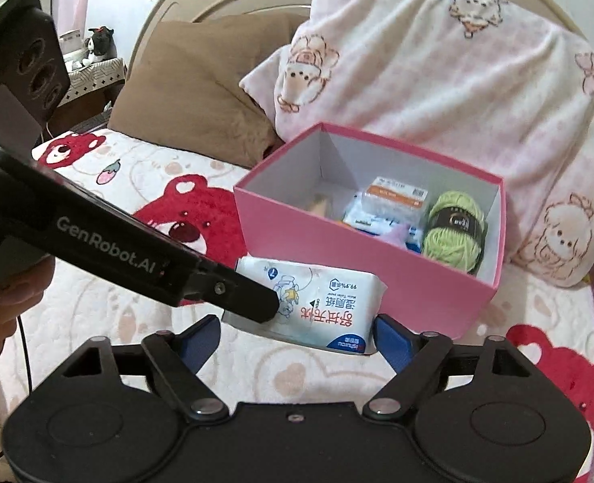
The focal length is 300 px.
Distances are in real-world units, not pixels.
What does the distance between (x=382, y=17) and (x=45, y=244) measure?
0.47m

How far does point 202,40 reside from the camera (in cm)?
55.5

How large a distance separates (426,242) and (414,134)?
0.17 m

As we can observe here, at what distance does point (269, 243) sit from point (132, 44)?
1358mm

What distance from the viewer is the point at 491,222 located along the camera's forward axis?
0.33 meters

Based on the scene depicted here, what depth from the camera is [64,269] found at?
1.140 feet

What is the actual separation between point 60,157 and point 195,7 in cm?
56.6

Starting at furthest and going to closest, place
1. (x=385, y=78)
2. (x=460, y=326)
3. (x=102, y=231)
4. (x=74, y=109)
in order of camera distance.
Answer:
(x=74, y=109) > (x=385, y=78) > (x=460, y=326) > (x=102, y=231)

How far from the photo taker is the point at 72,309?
30.0 centimetres

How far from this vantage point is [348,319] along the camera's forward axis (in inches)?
5.00

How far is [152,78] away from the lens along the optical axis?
0.62 m

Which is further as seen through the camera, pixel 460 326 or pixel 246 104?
pixel 246 104

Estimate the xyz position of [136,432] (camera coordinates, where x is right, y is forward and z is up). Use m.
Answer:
(-0.030, 0.042, -0.036)

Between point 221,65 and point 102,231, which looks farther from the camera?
point 221,65

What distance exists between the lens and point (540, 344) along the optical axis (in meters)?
0.27

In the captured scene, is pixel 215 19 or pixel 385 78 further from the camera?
pixel 215 19

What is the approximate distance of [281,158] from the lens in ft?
1.26

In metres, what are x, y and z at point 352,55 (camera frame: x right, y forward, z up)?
(0.082, 0.381, 0.278)

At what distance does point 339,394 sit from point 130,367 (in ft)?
0.74

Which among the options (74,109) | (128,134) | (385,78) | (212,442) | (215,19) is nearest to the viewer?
(212,442)

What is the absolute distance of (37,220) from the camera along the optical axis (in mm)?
53

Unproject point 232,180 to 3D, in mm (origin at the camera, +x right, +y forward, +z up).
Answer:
(-110, 500, 104)

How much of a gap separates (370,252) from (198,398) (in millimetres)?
230
